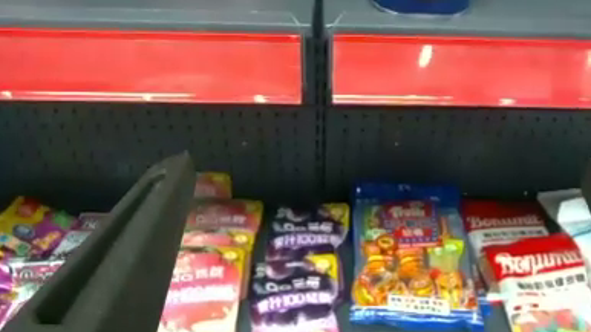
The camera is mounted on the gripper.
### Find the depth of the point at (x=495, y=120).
about 672 millimeters

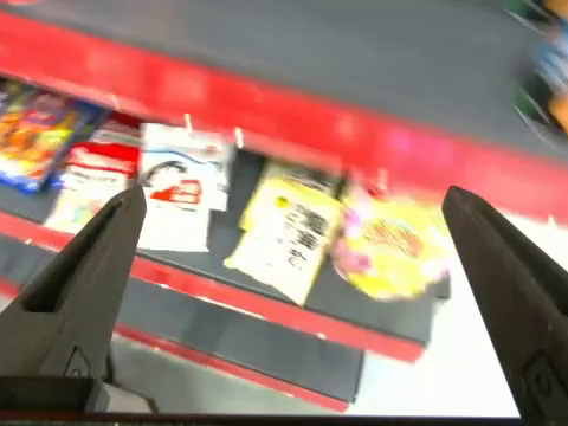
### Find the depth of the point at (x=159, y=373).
about 974 millimeters

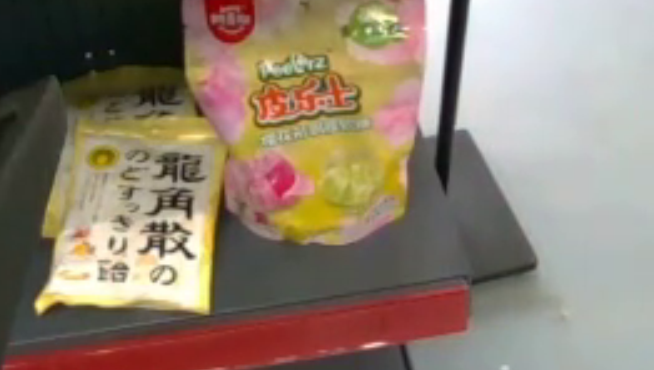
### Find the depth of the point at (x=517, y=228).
about 1246 millimeters

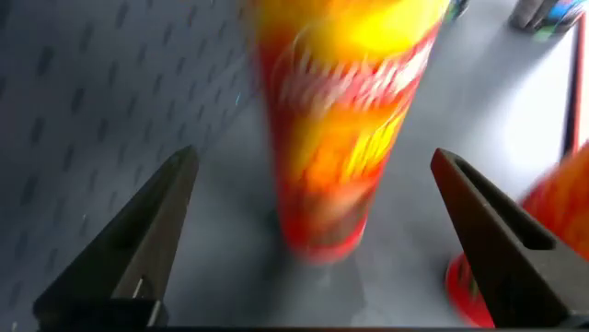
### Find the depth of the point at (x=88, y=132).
about 200 millimeters

